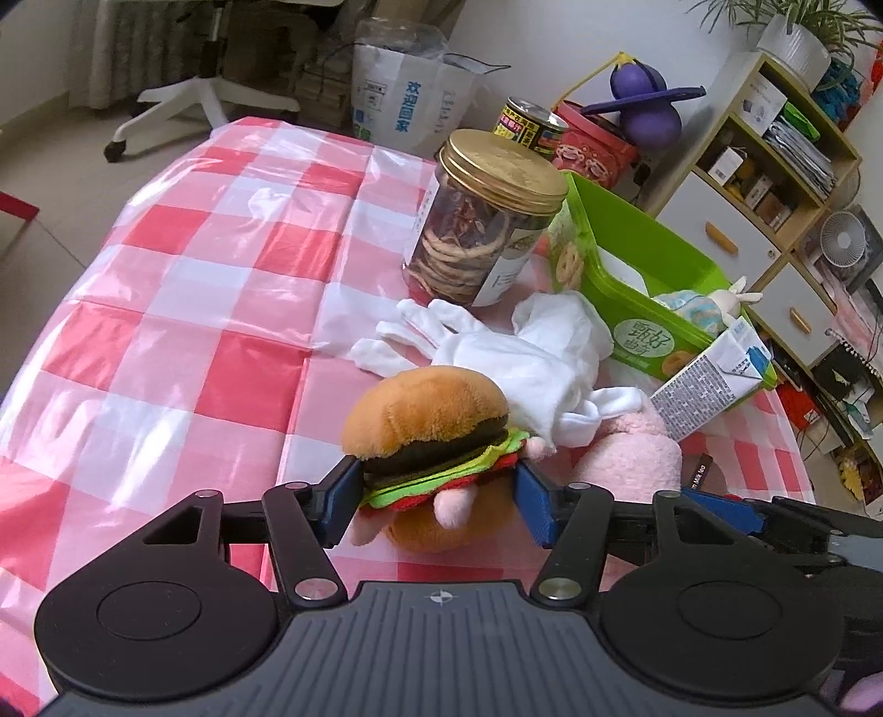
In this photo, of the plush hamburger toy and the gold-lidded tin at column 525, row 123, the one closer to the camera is the plush hamburger toy.
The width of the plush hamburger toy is 54mm.
